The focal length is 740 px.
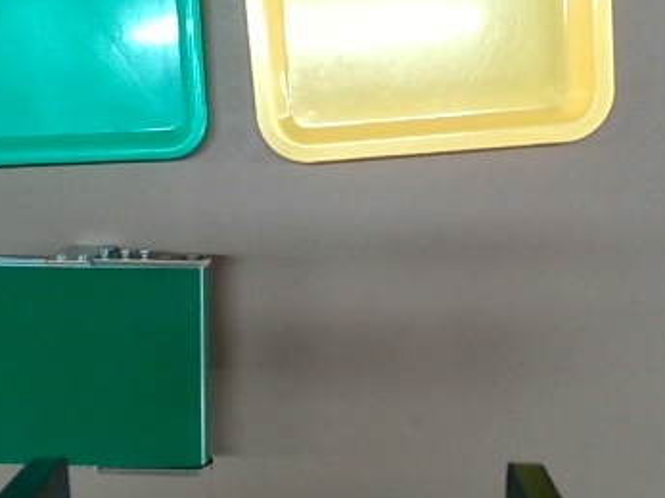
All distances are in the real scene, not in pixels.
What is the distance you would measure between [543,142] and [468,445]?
254 millimetres

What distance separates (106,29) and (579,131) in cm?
36.6

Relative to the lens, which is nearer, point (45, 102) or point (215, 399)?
point (45, 102)

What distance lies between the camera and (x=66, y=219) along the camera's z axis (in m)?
0.587

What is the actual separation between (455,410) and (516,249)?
0.462ft

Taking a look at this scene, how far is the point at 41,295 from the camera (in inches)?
20.81

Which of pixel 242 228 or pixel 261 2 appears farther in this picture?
pixel 242 228

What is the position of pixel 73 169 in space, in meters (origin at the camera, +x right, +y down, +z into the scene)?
(-0.202, -0.063, 0.579)

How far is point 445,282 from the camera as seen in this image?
0.591 metres

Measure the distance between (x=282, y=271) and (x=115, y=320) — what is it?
13.3 centimetres

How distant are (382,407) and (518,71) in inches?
11.33

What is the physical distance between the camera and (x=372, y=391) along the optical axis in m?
0.608

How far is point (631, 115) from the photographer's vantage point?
0.564 metres

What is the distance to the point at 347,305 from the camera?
595 mm

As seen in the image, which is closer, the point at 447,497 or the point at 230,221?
the point at 230,221

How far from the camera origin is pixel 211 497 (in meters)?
0.627

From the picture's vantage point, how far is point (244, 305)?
0.597 metres

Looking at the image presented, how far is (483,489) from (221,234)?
30.2 cm

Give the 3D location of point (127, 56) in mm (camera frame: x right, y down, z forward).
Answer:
(-157, -148, 563)

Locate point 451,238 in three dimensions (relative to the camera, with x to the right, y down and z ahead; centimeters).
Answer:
(9.3, -0.9, 58.4)

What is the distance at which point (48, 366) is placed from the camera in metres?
0.538
